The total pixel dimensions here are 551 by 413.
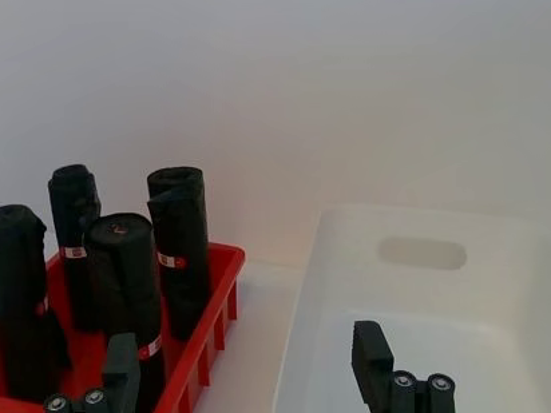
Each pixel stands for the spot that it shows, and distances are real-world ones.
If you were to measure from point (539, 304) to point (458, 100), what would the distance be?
0.196 meters

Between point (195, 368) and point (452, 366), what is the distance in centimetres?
22.4

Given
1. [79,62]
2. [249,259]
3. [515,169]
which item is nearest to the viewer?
[515,169]

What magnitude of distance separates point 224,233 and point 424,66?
0.291 m

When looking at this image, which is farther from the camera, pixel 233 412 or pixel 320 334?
pixel 320 334

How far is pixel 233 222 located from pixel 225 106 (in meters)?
0.141

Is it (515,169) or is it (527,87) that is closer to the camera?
(527,87)

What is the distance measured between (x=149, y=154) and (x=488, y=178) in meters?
0.368

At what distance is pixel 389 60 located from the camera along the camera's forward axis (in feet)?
1.680

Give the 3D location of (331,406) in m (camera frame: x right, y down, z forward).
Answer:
(0.043, 0.159, 0.430)

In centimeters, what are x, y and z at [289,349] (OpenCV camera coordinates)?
(0.8, 8.7, 32.7)

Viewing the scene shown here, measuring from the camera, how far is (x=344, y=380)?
457mm

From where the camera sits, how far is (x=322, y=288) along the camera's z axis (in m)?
0.511

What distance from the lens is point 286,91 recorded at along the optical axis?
0.545 metres

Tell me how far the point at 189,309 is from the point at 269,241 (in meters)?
0.177

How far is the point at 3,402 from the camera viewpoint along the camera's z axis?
0.327 metres

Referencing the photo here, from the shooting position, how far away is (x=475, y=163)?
1.764ft

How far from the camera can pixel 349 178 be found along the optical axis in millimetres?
571

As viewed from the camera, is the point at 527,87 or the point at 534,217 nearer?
the point at 527,87

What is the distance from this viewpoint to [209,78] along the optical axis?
0.555 metres

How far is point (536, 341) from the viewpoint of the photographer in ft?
1.494

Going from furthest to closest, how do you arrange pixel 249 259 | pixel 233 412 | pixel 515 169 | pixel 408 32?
pixel 249 259 → pixel 515 169 → pixel 408 32 → pixel 233 412

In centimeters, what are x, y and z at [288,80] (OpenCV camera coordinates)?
(1.3, -13.0, 54.0)
